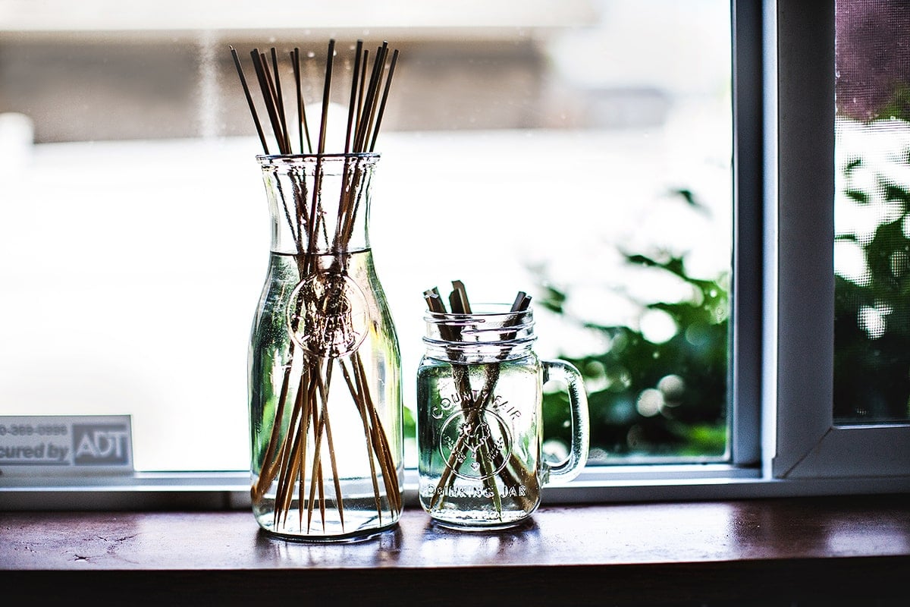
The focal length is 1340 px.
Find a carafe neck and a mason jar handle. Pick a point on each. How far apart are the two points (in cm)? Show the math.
Carafe neck: at (318, 202), depth ≈ 78.0 cm
Mason jar handle: at (576, 419), depth ≈ 83.1 cm
Gap in the image plane ≈ 20.3 cm
Depth gap = 83.1 - 78.0 = 5.1 cm
Straight-line distance = √(gap in the image plane² + depth gap²) = √(20.3² + 5.1²) = 20.9 cm
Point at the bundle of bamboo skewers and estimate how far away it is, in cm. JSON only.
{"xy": [314, 244], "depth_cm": 78.4}
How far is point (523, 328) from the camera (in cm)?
81.2
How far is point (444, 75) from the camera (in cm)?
89.5
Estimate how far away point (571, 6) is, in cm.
88.7
